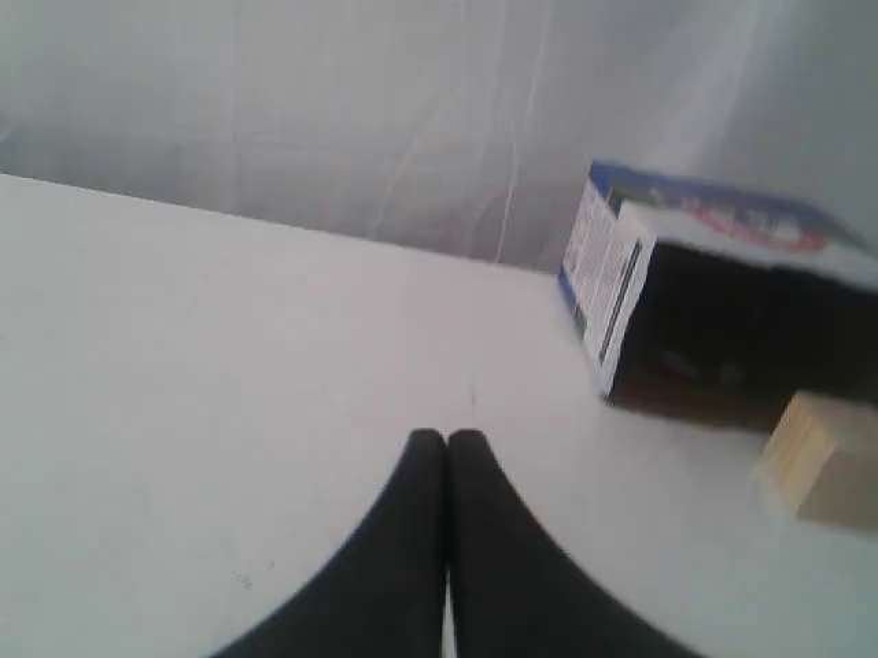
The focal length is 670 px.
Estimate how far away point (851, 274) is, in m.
0.48
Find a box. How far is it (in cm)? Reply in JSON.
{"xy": [712, 295], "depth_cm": 48.9}
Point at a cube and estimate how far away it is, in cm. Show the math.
Pixel: (823, 459)
Edge pixels: (815, 520), (832, 399)
Apparent size = √((832 − 815)² + (520 − 399)²) = 122 px
Real size ≈ 8.2 cm
Distance from the camera = focal length × real size ÷ apparent size = 670 × 8.2 ÷ 122 = 45.0 cm
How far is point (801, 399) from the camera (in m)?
0.47
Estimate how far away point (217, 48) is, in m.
0.67
